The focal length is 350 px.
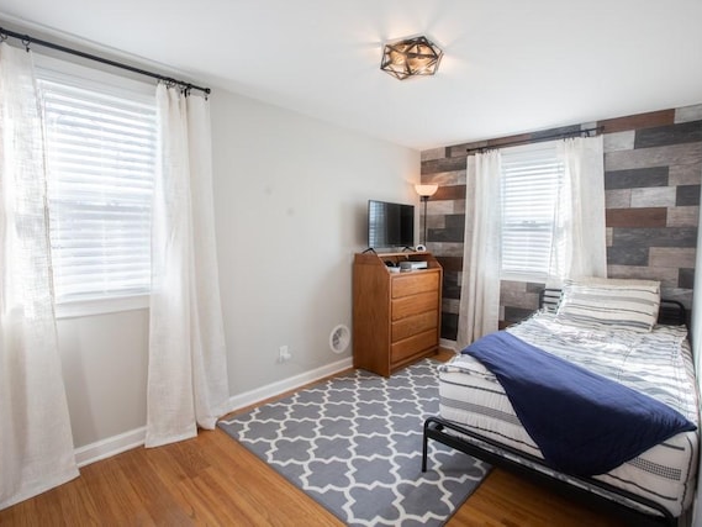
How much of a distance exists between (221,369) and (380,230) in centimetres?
206

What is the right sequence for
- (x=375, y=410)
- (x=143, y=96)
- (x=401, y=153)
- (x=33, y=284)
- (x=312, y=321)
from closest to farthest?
(x=33, y=284), (x=143, y=96), (x=375, y=410), (x=312, y=321), (x=401, y=153)

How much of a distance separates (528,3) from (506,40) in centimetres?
32

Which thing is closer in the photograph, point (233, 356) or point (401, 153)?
point (233, 356)

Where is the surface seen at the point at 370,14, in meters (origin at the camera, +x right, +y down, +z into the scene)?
(0.10, -1.23, 1.74)

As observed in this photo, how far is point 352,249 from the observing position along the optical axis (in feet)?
12.3

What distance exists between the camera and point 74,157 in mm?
2120

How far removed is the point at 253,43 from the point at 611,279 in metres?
3.38

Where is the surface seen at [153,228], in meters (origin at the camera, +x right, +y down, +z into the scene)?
(-1.31, -0.23, 2.36)

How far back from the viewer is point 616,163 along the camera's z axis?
3.16 m

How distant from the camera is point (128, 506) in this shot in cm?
186

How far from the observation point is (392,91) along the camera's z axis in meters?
2.69

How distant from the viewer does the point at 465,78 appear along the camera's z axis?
2.42 m

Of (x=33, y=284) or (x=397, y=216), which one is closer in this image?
(x=33, y=284)

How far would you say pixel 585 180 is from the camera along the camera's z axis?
329 centimetres

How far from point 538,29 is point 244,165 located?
2.15 metres

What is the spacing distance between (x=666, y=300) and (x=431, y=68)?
2.76 m

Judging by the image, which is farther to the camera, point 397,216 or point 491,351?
point 397,216

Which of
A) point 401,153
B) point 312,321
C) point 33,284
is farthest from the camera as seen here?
point 401,153

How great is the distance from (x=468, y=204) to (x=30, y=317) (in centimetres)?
390

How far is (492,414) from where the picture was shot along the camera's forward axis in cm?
185

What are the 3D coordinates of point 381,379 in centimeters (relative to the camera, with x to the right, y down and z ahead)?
(30, 113, 343)

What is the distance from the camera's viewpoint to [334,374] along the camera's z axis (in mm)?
3572
